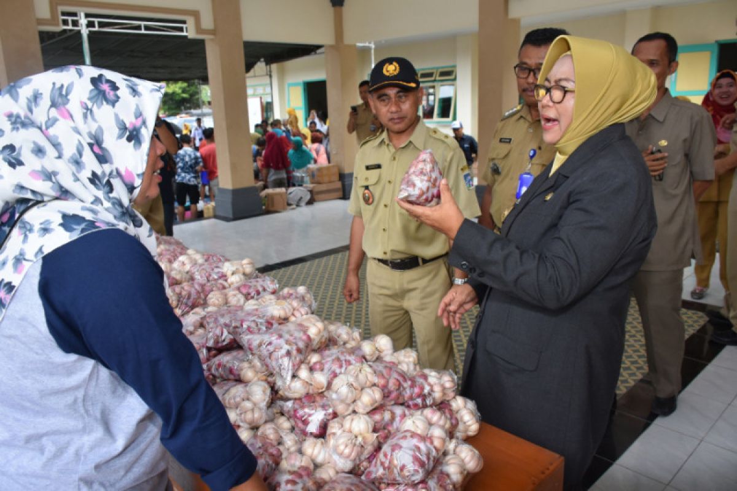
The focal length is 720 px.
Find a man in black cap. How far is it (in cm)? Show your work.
Pixel: (393, 231)
Edge pixels: (393, 56), (420, 364)
Size in the image = √((420 − 393)² + (364 − 56)²) = 309 px
Actual size ≈ 124.6 cm
Depth = focal length × actual size ÷ size in the image = 720 × 124.6 ÷ 309 = 290.3 cm
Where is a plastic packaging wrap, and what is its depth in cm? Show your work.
Pixel: (403, 460)
Edge pixels: (363, 478), (433, 446)
Size in the image = √((433 − 363)² + (478 − 446)²) = 77 px
Actual size ≈ 18.9 cm
Depth = focal length × actual size ÷ size in the image = 720 × 18.9 ÷ 77 = 176.7 cm
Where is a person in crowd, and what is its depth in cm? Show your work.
Pixel: (674, 197)
Edge pixels: (664, 415), (670, 35)
Size in the image = √((670 − 664)² + (415 − 35)²) = 380 px
Actual size ≈ 159.6 cm
Depth = focal length × actual size ÷ size in the image = 720 × 159.6 ÷ 380 = 302.4 cm
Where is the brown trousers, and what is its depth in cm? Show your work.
Pixel: (662, 327)
Edge pixels: (657, 270), (667, 396)
Size in the image = √((667 − 657)² + (396 − 270)²) = 126 px
Actual size ≈ 53.2 cm
Depth = focal length × actual size ÷ size in the image = 720 × 53.2 ÷ 126 = 304.0 cm
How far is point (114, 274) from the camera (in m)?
1.493
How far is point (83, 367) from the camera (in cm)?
155.5
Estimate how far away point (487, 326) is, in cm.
211.7
